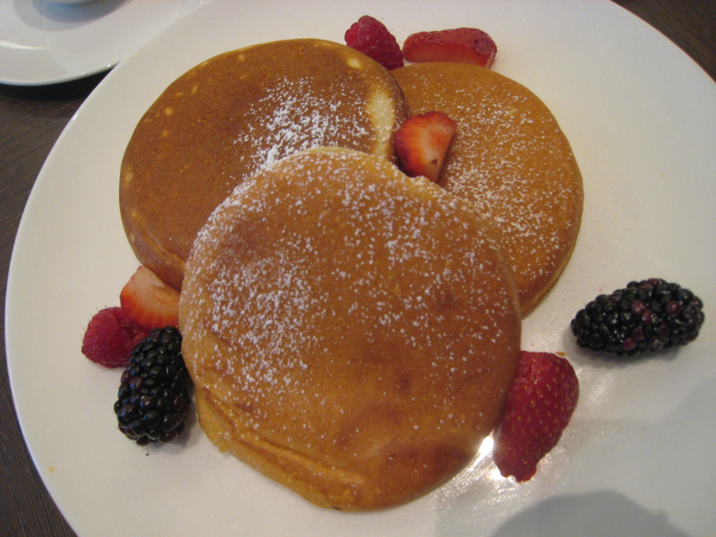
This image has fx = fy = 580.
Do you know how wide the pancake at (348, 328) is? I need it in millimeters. 95 mm
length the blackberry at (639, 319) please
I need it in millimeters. Best guess, 35 mm.
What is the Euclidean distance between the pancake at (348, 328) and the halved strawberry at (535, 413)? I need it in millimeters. Just about 53 mm.
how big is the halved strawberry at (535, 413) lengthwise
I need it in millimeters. 33 mm or so.
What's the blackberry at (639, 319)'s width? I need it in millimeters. Close to 19 mm.
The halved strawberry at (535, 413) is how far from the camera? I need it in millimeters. 149 mm.
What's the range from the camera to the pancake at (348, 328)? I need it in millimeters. Somewhere near 153 mm.
